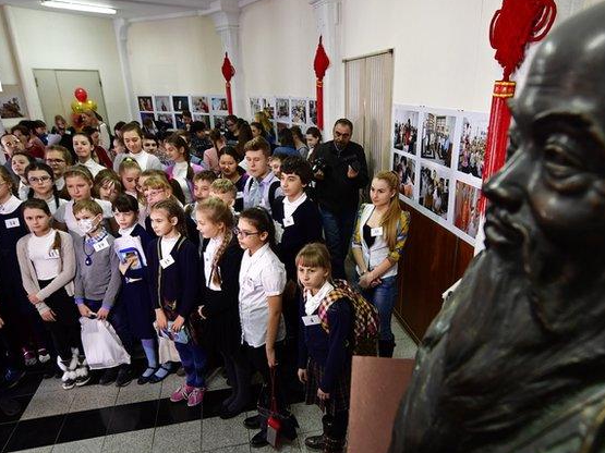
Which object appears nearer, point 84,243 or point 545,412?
point 545,412

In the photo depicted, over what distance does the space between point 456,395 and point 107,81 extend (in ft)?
45.1

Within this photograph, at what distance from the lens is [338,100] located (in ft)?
18.0

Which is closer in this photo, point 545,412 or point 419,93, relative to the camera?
point 545,412

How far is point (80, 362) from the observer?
3.59 metres

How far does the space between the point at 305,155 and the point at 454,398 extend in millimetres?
4751

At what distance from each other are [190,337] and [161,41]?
10.6 m

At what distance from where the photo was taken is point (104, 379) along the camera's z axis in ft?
11.4

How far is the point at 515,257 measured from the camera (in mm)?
635

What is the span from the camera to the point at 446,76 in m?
2.91

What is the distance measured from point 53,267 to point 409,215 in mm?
2582

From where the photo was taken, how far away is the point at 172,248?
2807mm

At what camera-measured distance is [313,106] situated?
6429 mm

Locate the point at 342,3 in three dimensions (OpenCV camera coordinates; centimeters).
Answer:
(51, -263, 517)

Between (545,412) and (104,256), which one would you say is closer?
(545,412)

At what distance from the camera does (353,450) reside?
4.20 feet

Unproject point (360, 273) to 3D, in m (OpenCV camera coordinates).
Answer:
(0.47, 0.37, 3.32)

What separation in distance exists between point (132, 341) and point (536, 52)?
144 inches

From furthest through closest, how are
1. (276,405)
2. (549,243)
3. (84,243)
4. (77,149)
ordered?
(77,149) → (84,243) → (276,405) → (549,243)

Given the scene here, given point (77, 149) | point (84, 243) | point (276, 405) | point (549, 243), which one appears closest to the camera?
point (549, 243)

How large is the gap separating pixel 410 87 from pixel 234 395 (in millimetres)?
2724

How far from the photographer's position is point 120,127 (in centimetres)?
714

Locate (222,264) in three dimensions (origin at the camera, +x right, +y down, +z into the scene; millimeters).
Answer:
(-457, 230, 2657)
